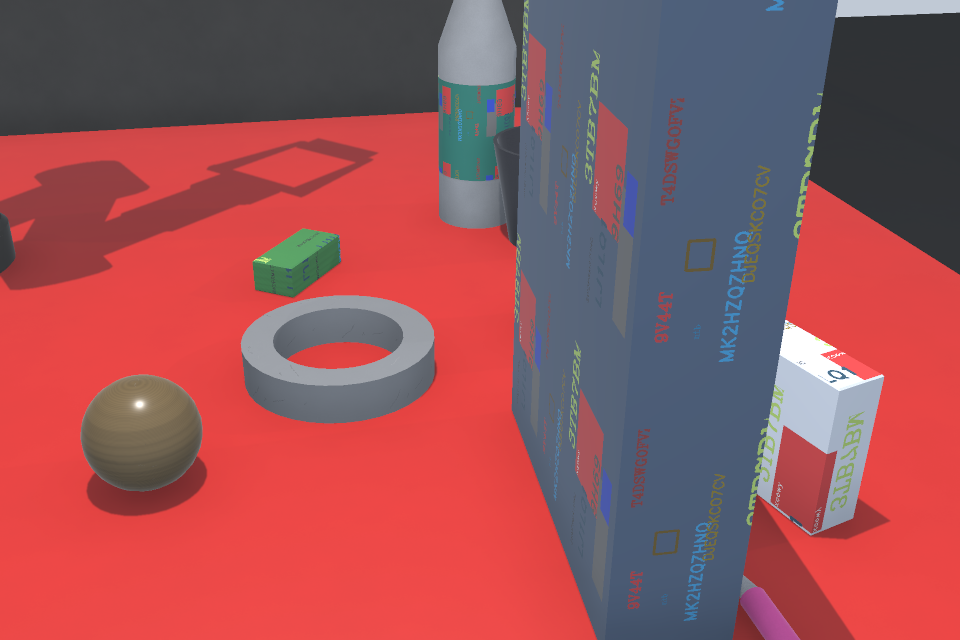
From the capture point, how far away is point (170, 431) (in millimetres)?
483

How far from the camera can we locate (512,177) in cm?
75.2

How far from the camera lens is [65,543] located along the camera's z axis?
47.2 centimetres

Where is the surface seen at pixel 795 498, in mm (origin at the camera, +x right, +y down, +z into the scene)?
(149, 84, 486)

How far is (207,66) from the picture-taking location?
1.04 m

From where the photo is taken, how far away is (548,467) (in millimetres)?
492

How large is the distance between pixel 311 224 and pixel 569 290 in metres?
0.44

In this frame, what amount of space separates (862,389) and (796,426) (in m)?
0.04

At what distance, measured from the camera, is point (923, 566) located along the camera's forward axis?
0.47 metres

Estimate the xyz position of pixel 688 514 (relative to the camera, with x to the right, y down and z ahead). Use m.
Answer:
(0.079, 0.073, 0.387)

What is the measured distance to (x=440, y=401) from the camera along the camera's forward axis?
0.59m

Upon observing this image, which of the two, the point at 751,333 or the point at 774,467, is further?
the point at 774,467

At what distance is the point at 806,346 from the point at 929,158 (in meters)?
3.20

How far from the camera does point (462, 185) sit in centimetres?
80.6

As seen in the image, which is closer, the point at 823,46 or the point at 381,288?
the point at 823,46

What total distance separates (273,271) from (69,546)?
27.2 centimetres

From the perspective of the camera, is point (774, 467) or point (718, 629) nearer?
point (718, 629)

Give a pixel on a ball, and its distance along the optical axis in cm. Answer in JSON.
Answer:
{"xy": [141, 433], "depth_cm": 47.6}
